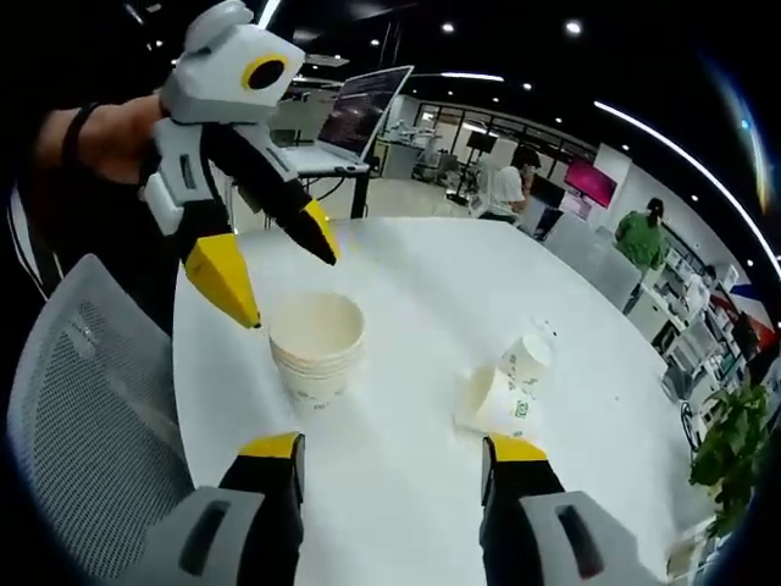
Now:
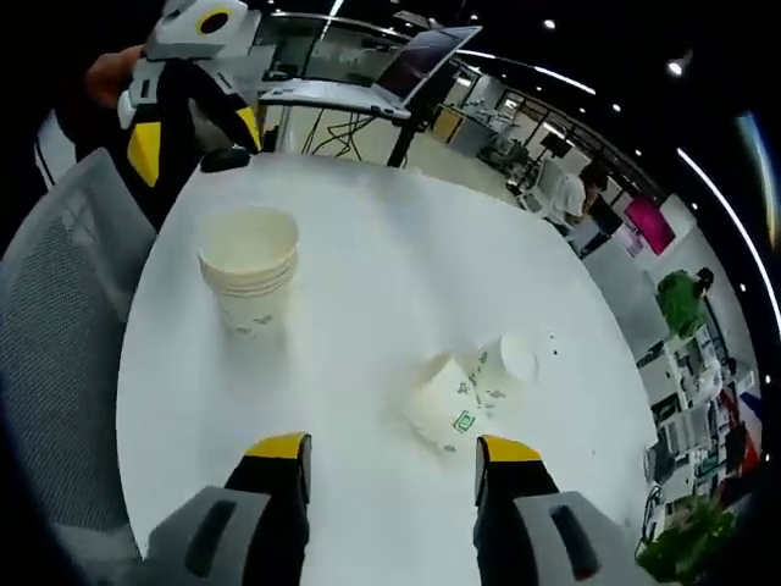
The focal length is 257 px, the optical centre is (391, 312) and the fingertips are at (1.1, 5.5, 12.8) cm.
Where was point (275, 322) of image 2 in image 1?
[344, 388]
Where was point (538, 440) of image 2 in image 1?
[571, 406]
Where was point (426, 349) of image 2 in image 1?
[460, 366]
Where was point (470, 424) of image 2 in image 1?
[526, 409]
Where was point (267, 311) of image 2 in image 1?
[342, 382]
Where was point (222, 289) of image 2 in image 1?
[304, 374]
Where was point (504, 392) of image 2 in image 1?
[536, 378]
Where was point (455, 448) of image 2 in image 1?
[520, 433]
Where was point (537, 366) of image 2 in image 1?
[553, 350]
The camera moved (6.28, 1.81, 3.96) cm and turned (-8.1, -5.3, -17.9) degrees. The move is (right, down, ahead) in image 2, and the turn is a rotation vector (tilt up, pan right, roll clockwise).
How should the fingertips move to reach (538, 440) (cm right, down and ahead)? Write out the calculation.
Match in image 1: (571, 406)
Lens distortion: too large to triangulate
Depth by eye ≈ 27.0 cm
Right of the camera ≈ 19.6 cm
Down from the camera ≈ 16.9 cm
From the fingertips = (right, down, depth) - fingertips = (19.6, 16.9, 27.0) - (1.1, 5.5, 12.8) = (18.5, 11.4, 14.2) cm
Between the fingers? no
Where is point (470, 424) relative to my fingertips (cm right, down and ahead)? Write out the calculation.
Match in image 1: (526, 409)
Lens distortion: too large to triangulate
Depth by eye ≈ 18.7 cm
Right of the camera ≈ 6.4 cm
Down from the camera ≈ 9.0 cm
From the fingertips = (right, down, depth) - fingertips = (6.4, 9.0, 18.7) - (1.1, 5.5, 12.8) = (5.3, 3.5, 5.9) cm
Between the fingers? no
